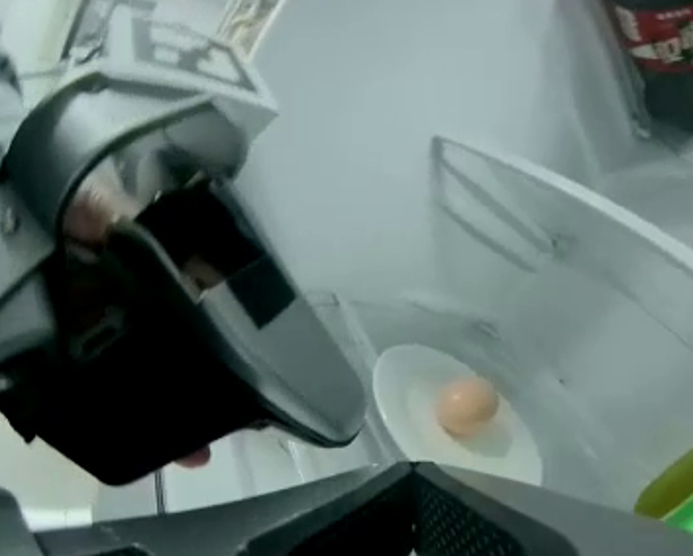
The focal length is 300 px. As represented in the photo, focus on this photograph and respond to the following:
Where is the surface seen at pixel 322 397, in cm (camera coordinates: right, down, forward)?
(-0.9, 3.9, 9.3)

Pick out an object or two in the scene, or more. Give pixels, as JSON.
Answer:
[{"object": "plate", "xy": [415, 403]}]

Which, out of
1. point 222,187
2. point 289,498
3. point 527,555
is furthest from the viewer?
point 222,187

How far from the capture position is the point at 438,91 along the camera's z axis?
212mm

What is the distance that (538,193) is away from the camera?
29.6 cm

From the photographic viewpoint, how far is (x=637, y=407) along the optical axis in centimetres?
22.3

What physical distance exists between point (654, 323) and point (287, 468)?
1.459 ft

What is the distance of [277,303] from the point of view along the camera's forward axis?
9.3 cm

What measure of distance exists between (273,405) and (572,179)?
407 millimetres

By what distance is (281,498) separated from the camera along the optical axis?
0.232ft

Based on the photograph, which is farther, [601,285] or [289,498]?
[601,285]

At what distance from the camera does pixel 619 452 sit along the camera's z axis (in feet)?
0.716

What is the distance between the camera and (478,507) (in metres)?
0.058

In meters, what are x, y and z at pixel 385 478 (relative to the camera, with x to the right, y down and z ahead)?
(0.011, 0.066, 0.084)

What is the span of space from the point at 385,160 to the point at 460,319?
0.245 metres

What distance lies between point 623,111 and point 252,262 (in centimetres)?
45.0

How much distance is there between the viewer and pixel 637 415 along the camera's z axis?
0.219 metres

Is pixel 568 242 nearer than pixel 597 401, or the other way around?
pixel 597 401
